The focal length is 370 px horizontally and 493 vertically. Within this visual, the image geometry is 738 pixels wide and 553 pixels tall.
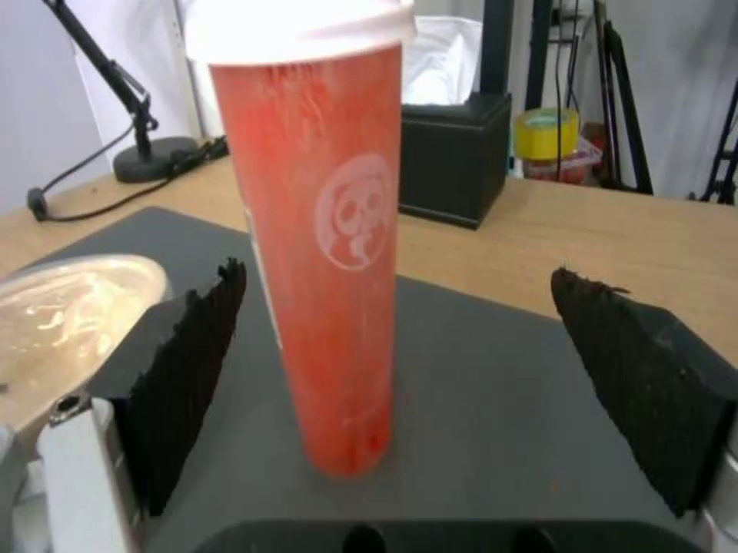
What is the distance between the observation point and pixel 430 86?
442 millimetres

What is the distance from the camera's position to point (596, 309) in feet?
0.341

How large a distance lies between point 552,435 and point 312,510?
0.491 feet

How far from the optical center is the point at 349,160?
14.2cm

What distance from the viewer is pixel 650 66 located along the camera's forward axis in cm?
206.5

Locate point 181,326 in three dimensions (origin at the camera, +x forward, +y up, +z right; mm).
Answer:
(90, -9, -45)

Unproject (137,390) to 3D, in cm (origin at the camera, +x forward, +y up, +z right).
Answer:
(7.6, -1.8, -4.7)

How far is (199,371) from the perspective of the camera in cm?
9.8

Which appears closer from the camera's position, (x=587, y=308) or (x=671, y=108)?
(x=587, y=308)

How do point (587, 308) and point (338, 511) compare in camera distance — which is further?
point (338, 511)

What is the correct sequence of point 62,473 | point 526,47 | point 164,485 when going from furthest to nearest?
1. point 526,47
2. point 164,485
3. point 62,473

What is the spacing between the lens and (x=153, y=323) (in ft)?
0.298

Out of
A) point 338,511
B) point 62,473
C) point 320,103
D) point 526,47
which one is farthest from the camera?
point 526,47

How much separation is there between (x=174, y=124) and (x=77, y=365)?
70.2 cm

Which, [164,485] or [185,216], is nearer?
[164,485]

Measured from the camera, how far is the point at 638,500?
0.654 feet

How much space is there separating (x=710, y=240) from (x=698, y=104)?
89.77 inches

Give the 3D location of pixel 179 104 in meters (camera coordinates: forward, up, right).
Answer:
(0.815, 0.281, -0.415)

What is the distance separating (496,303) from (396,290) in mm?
91

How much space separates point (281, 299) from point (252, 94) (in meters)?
0.066

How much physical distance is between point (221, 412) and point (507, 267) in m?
0.274

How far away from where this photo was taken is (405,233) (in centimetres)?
43.8

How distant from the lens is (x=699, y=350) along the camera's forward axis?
0.270 feet
